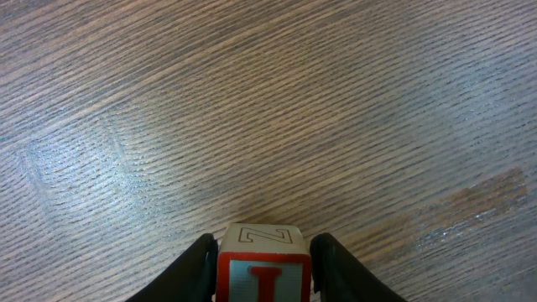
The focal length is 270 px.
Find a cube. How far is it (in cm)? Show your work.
Pixel: (263, 256)
Edge pixels: (218, 262), (310, 262)
Size in pixels = 310 − 218 = 92 px
Physical size ≈ 2.8 cm
Distance from the camera = focal length × physical size / size in pixels = 270 × 2.8 / 92 = 8.2 cm
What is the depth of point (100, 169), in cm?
11.3
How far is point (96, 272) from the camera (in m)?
0.11
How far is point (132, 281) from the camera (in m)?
0.11
